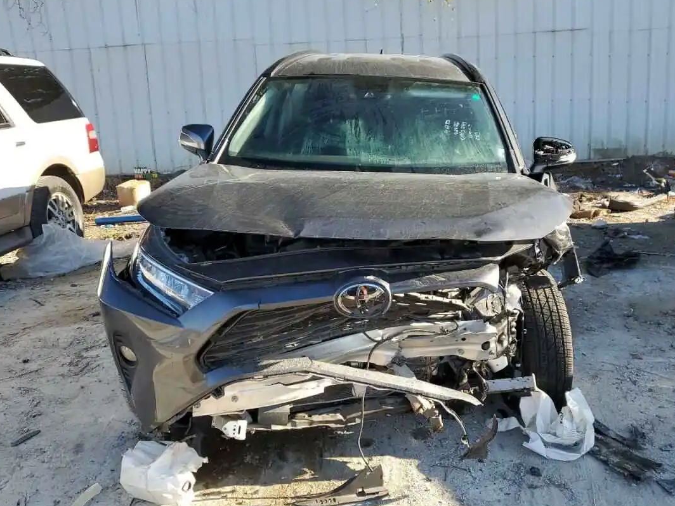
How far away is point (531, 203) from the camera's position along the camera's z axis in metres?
2.76

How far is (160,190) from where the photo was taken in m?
3.06

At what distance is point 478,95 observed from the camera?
391 centimetres

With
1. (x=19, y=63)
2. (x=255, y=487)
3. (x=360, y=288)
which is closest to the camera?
(x=360, y=288)

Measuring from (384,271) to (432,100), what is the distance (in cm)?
176

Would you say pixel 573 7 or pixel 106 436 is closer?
pixel 106 436

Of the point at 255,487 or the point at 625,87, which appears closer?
the point at 255,487

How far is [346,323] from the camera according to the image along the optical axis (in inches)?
96.9

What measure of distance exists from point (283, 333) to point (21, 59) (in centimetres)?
516

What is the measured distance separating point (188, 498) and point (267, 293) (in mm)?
983

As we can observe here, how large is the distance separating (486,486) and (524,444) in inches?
14.4

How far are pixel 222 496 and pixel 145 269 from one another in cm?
105

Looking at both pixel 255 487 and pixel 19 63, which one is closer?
pixel 255 487

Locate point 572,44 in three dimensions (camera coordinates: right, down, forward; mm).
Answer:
(3388, -3013, 9396)

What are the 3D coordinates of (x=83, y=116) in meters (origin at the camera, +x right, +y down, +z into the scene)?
(-2.64, -1.41, 6.78)

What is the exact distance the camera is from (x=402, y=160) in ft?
11.7

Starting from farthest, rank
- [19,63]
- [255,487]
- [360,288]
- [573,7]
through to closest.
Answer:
[573,7] > [19,63] > [255,487] > [360,288]

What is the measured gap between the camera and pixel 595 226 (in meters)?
6.87

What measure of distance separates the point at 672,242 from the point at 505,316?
448 cm

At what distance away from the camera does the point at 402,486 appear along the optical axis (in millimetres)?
2884

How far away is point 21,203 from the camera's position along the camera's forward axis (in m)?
5.68

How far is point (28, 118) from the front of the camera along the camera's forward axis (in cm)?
586

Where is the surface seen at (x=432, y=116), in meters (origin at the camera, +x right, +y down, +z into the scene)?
(0.55, -0.79, 3.76)
